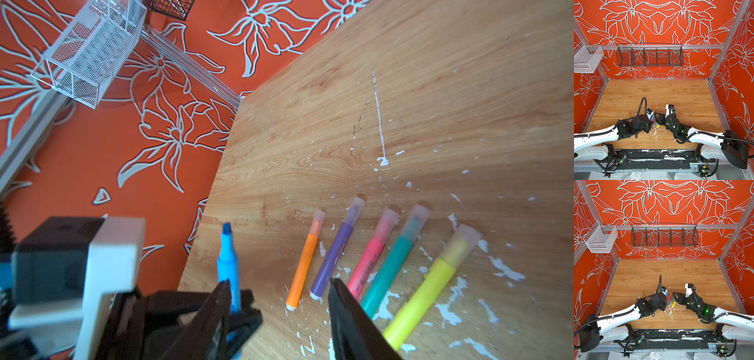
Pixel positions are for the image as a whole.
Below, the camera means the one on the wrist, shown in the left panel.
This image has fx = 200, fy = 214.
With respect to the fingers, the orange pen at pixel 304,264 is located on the right.
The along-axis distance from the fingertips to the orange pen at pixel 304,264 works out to 0.139 m.
